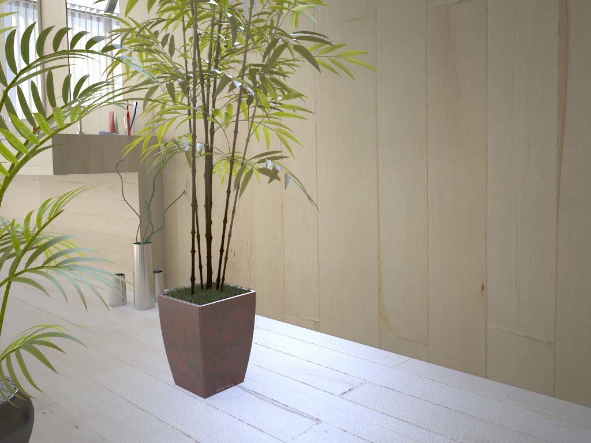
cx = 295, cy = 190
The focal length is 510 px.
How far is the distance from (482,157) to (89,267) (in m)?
1.07

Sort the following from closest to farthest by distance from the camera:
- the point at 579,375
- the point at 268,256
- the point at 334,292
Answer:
the point at 579,375 → the point at 334,292 → the point at 268,256

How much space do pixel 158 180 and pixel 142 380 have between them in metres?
1.23

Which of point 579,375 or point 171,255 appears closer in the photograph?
point 579,375

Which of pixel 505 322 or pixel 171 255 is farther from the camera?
pixel 171 255

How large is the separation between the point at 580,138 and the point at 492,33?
0.37 meters

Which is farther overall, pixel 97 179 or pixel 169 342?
pixel 97 179

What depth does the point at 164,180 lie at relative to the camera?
2.55m

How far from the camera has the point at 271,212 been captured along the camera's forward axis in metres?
2.04

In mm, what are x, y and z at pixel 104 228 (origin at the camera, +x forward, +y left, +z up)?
(2722, 1016, -202)

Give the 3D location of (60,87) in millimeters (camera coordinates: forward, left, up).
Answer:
(3305, 1521, 670)

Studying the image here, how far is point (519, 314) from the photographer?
4.61 feet

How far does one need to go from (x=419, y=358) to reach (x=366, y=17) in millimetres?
1119

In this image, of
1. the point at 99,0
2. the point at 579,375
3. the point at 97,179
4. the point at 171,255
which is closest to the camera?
the point at 579,375

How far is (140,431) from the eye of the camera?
122cm

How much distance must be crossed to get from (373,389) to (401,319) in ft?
0.99

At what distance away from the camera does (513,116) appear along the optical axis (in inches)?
54.6

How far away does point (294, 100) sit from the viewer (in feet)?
6.32

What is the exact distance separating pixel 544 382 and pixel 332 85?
1120mm

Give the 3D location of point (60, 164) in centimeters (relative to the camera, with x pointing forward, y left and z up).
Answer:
(219, 101, 11)

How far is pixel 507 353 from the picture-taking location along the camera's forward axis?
4.70 ft

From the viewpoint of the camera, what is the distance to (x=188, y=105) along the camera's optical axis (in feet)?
4.44

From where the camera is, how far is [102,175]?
271cm
